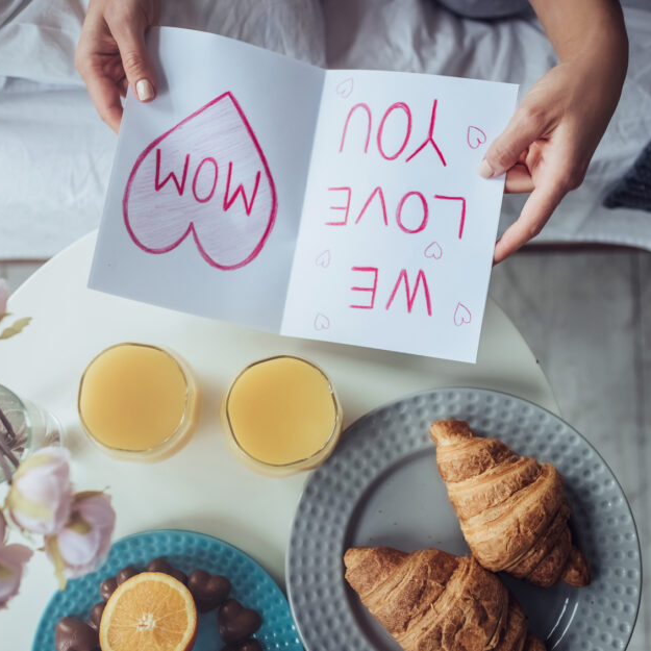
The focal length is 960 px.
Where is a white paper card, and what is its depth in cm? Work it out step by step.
Position in the image: (305, 199)
Endpoints: (115, 165), (496, 230)
Size in pixels = sqrt((496 - 115)**2 + (230 - 165)**2) = 387 px
Physical size ~ 29.5 cm
Depth = focal length * physical size / size in pixels = 960 * 29.5 / 387 = 73.2 cm
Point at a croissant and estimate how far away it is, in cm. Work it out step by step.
Position in the image: (507, 506)
Endpoints: (436, 421), (574, 585)
Size in pixels = sqrt((574 - 436)**2 + (585 - 421)**2) = 214 px
Physical size ~ 15.8 cm
Depth = focal length * physical size / size in pixels = 960 * 15.8 / 214 = 70.9 cm
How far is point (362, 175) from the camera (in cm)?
73.2
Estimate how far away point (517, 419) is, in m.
0.742
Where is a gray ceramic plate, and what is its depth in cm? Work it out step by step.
Position in the image: (424, 517)
Endpoints: (299, 510), (636, 532)
Size in pixels = sqrt((636 - 299)**2 + (532 - 510)**2) = 338 px
Physical size ~ 25.9 cm
Depth = focal length * physical size / size in pixels = 960 * 25.9 / 338 = 73.6 cm
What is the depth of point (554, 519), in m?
0.709
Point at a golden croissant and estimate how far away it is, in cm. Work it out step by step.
Position in the image: (437, 601)
Endpoints: (344, 564), (544, 645)
Size in pixels = sqrt((544 - 344)**2 + (645 - 564)**2) = 216 px
Physical size ~ 15.9 cm
Depth = focal length * physical size / size in pixels = 960 * 15.9 / 216 = 70.7 cm
